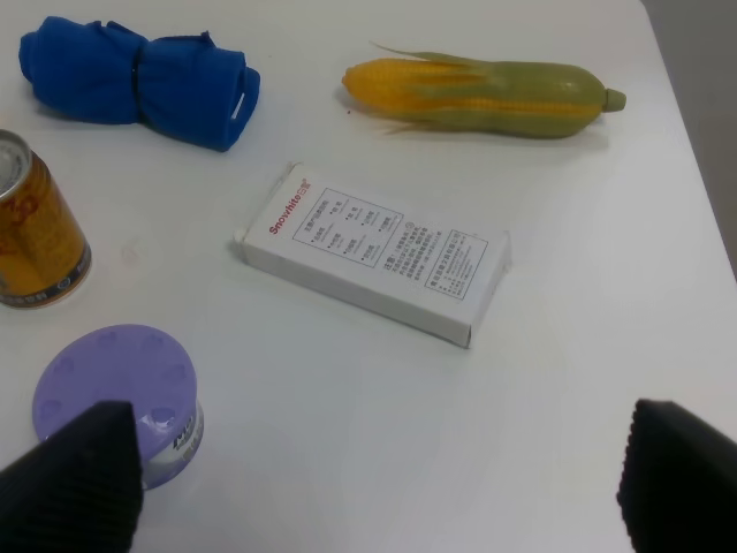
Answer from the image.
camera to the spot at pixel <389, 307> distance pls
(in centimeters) 41.8cm
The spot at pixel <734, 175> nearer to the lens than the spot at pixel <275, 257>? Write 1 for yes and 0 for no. 0
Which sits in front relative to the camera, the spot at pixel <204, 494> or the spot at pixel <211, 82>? the spot at pixel <204, 494>
